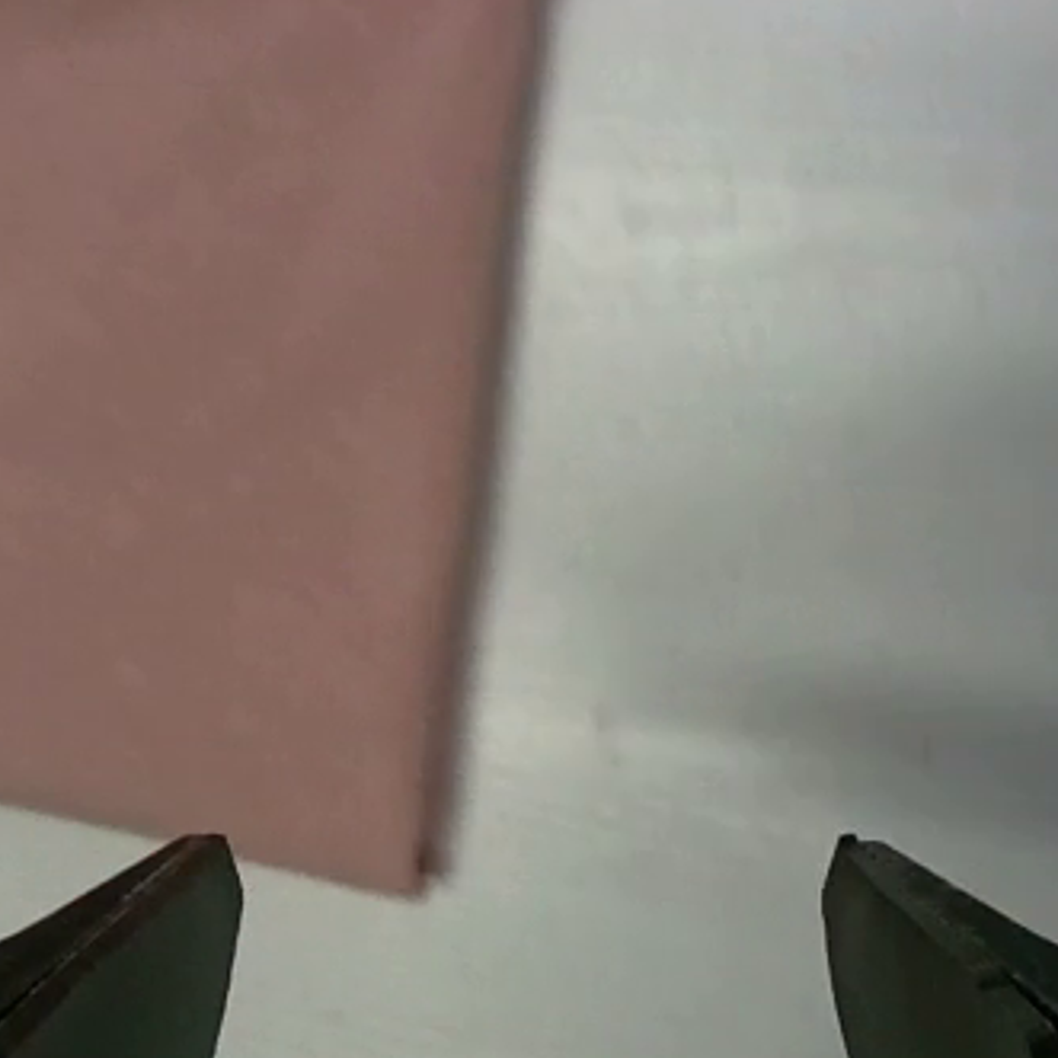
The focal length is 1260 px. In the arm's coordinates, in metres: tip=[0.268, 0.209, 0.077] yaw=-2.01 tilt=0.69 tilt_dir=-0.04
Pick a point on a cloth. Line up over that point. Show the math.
Cloth: pixel (4, 298)
Going straight down, the gripper lands at: (661, 719)
Offset right in the picture ≈ -0.123 m
Offset up in the picture ≈ 0.074 m
Picture right, in the arm's axes = (cos(yaw), sin(yaw)) = (cos(-2.01), sin(-2.01)) = (-0.425, -0.905)
Picture up, in the arm's axes = (-sin(yaw), cos(yaw)) = (0.905, -0.425)
Move = offset right · picture right + offset up · picture up = -0.123 · (-0.425, -0.905) + 0.074 · (0.905, -0.425) = (0.119, 0.080) m
New position = tip + move = (0.268, 0.209) + (0.119, 0.080) = (0.387, 0.289) m
Distance to move = √(0.119² + 0.080²) = 0.143 m
Lined up to begin with (within 0.02 m)? 0.143 ≥ 0.02, so no
